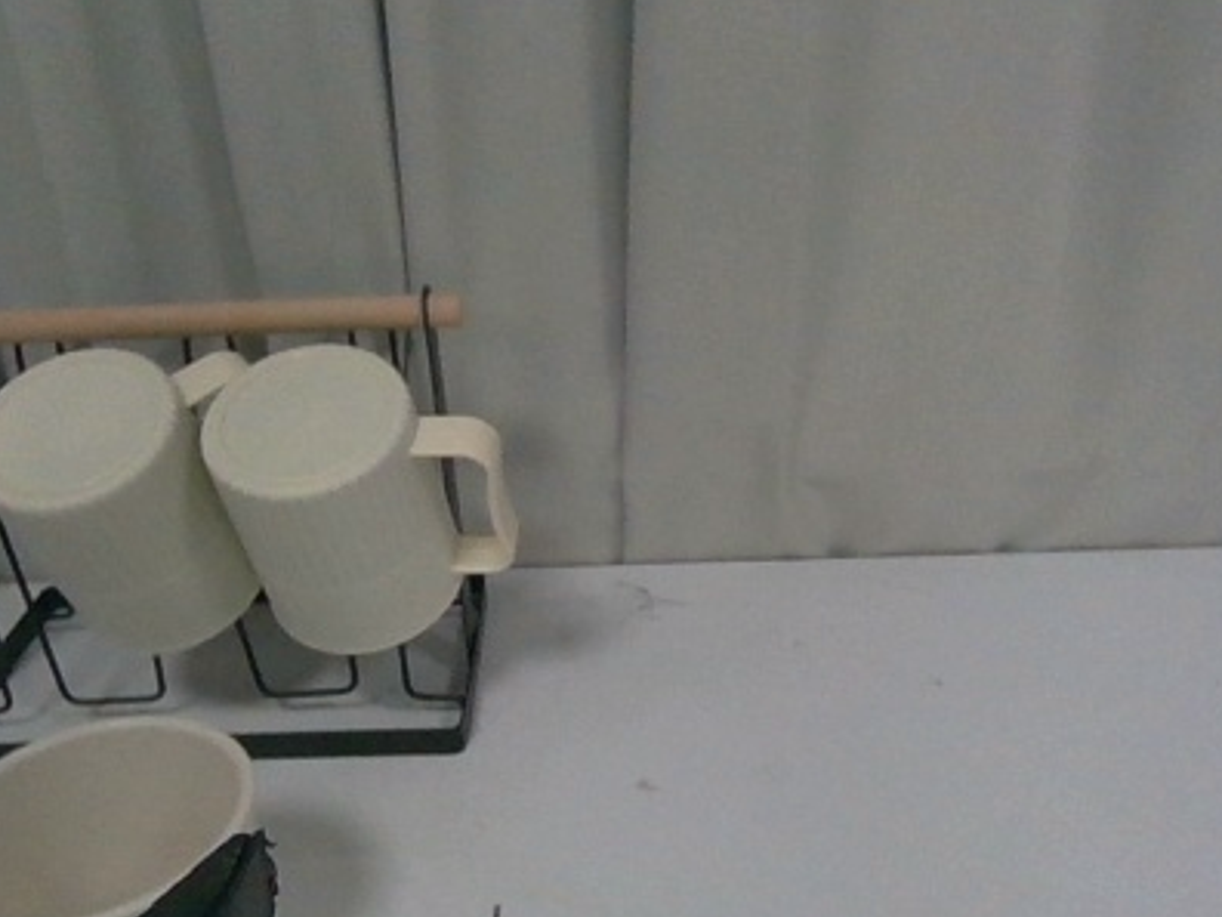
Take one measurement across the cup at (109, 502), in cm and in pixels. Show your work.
Real size ≈ 11.2 cm
Edge pixels: (87, 349), (131, 645)
Size in pixels = √((131 - 87)² + (645 - 349)²) = 299 px
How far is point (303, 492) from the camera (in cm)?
40.8
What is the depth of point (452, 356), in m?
0.55
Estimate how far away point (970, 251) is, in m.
0.52
